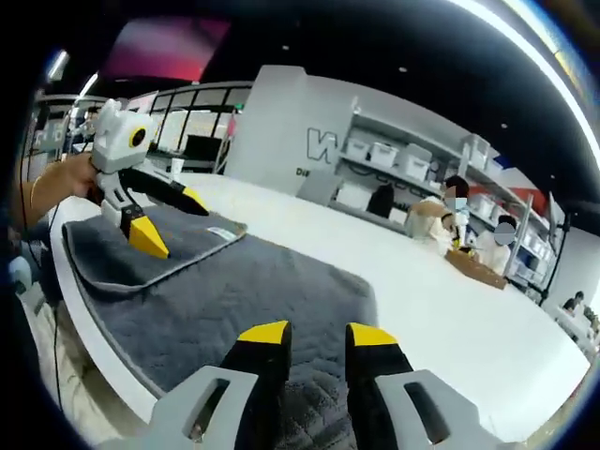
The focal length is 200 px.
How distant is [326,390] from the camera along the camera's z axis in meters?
0.113

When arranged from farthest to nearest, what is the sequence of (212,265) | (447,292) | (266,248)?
(447,292) → (266,248) → (212,265)

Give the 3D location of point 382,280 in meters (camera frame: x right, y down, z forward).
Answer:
(0.146, 0.096, 0.388)

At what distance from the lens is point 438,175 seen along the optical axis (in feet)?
8.067

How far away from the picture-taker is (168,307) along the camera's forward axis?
0.472 ft

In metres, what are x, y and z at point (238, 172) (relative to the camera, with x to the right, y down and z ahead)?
(-1.123, -0.949, 2.798)

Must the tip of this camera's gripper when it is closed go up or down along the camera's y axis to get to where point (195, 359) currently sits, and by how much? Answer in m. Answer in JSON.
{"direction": "down", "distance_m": 0.039}

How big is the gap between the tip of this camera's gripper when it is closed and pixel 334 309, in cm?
11.9

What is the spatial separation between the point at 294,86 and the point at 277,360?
10.863 ft

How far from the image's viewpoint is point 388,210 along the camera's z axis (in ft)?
7.933

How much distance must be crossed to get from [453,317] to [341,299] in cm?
25.3

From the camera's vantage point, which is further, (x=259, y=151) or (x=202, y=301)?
(x=259, y=151)

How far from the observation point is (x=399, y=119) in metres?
2.419

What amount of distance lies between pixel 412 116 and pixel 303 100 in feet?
5.643

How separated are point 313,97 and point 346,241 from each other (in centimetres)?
292.3

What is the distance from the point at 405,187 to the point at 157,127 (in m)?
5.768

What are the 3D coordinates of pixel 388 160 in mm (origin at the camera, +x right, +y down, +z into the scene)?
(865, -835, 2015)

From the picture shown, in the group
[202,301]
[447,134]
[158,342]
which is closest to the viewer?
[158,342]

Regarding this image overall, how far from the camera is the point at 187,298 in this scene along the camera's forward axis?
0.551ft

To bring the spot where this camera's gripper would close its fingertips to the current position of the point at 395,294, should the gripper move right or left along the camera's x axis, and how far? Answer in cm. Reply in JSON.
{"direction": "right", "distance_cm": 14.5}

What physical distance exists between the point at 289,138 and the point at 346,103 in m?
1.048

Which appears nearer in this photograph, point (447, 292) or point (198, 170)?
point (447, 292)

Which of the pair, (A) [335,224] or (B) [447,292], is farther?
(A) [335,224]

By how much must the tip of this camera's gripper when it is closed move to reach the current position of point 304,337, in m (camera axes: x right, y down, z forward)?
(-0.019, 0.046, 0.049)

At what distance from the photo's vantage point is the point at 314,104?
2587mm

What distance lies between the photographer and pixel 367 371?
6.1 centimetres

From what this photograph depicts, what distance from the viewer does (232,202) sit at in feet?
2.079
